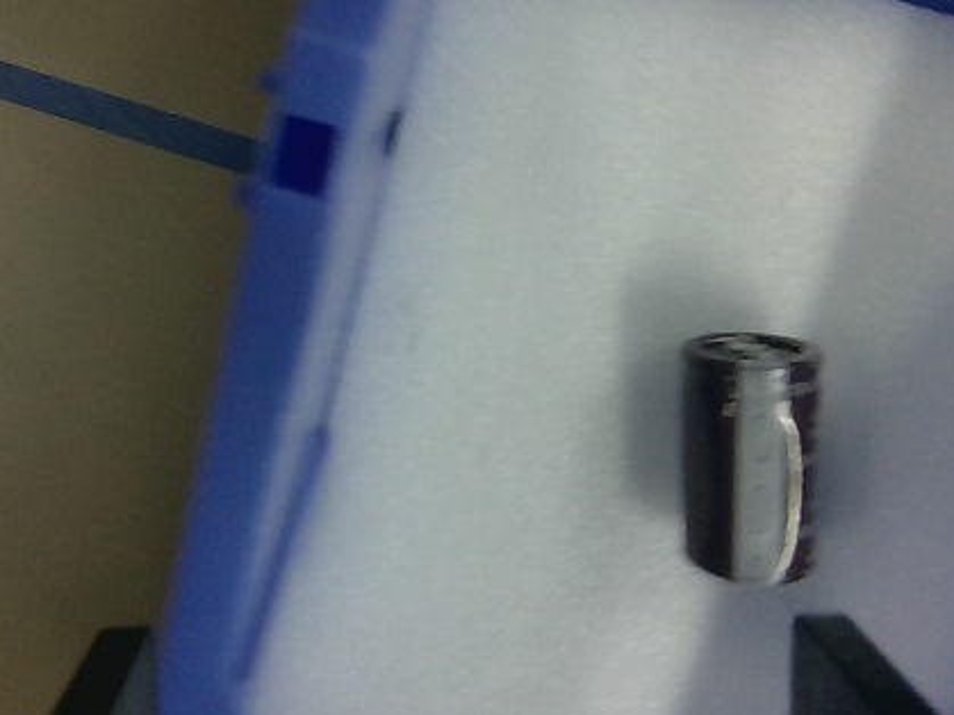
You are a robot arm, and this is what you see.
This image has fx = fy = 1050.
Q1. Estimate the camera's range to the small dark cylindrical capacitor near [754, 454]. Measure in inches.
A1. 10.0 inches

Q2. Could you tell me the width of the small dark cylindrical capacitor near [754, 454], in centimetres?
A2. 3.2 centimetres

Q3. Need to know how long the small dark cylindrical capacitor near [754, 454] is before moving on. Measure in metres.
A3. 0.062 metres

